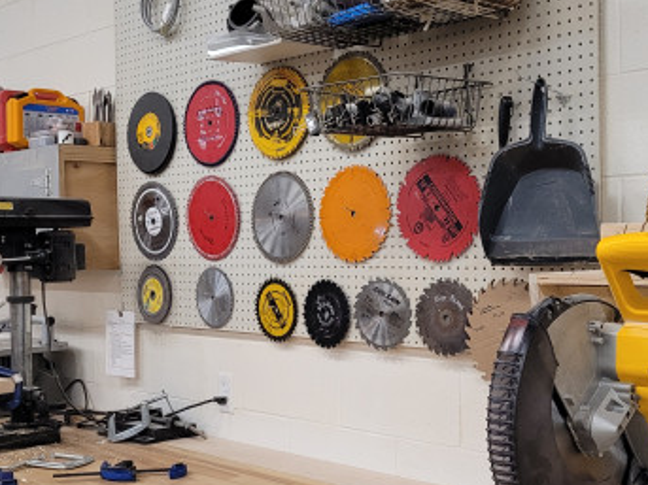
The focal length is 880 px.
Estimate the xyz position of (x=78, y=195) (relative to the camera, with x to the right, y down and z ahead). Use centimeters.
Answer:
(-75, -14, 273)

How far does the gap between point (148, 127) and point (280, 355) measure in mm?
848

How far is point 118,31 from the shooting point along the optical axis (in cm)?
282

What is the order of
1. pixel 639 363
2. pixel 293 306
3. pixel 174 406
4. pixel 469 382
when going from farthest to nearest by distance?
pixel 174 406
pixel 293 306
pixel 469 382
pixel 639 363

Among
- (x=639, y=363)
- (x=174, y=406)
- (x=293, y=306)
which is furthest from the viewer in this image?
(x=174, y=406)

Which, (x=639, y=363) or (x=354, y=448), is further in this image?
(x=354, y=448)

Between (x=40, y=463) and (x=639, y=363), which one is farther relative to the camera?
(x=40, y=463)

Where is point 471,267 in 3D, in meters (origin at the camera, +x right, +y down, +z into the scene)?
(0.31, 0.05, 1.85)

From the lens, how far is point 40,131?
2824 mm

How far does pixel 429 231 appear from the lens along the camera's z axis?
1936mm

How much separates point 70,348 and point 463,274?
170cm

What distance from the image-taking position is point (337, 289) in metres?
2.14

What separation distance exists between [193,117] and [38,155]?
0.54m

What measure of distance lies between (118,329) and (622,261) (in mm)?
2146

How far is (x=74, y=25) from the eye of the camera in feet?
10.0

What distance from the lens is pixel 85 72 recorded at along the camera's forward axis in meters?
3.01

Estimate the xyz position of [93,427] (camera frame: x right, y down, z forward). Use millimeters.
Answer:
(-684, 550, 2636)

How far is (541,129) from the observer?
1705 mm

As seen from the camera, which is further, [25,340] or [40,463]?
[25,340]

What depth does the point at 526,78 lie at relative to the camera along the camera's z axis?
177cm

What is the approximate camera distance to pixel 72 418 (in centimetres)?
280

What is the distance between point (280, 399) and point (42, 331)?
117cm

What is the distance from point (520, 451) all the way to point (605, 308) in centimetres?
22
